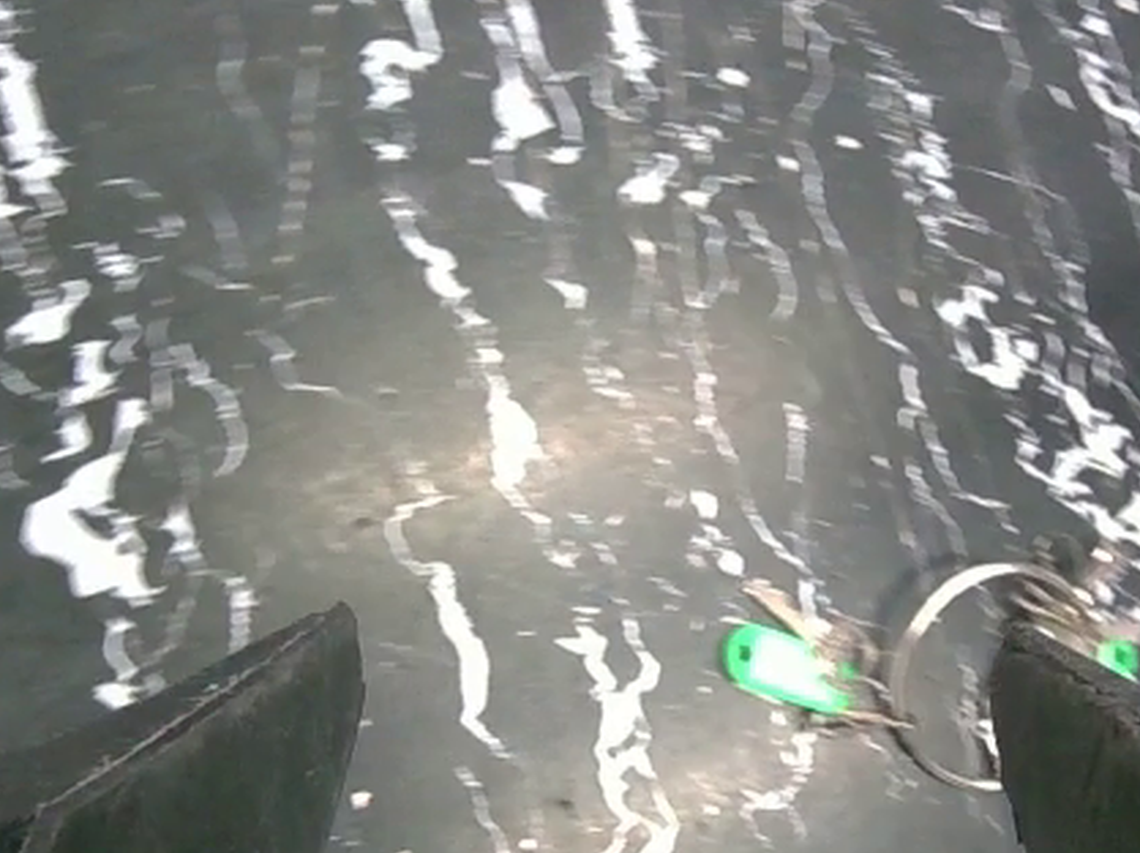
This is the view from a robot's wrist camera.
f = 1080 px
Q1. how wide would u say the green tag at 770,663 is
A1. 2.2 cm

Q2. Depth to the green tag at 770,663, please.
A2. 36.2 cm

